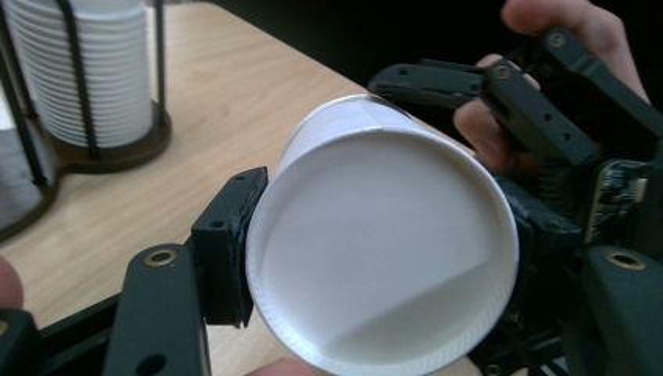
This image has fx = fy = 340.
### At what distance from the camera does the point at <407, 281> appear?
Roughly 0.076 m from the viewpoint.

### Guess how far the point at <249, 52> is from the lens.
Maybe 0.479 m.

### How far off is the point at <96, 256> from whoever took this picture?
Estimated at 0.210 m.

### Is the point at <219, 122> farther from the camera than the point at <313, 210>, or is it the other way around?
I think the point at <219, 122>.

